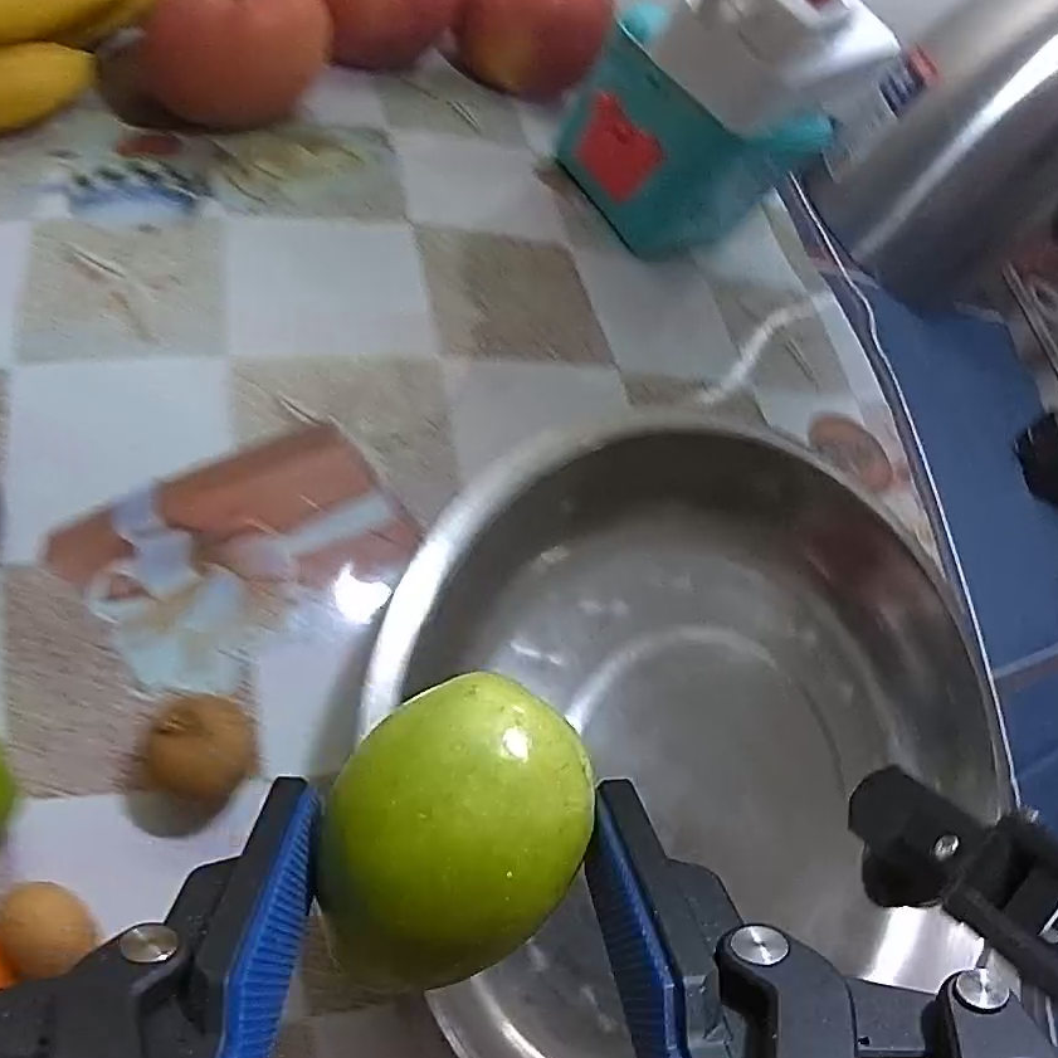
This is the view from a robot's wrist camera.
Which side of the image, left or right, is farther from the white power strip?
left

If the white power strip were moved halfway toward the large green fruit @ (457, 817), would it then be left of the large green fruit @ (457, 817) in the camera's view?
no

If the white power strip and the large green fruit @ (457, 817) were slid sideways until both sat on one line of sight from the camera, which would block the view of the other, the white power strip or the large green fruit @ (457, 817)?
the large green fruit

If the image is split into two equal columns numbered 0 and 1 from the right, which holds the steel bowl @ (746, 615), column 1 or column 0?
column 0

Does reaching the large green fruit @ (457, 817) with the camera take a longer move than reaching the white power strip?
no

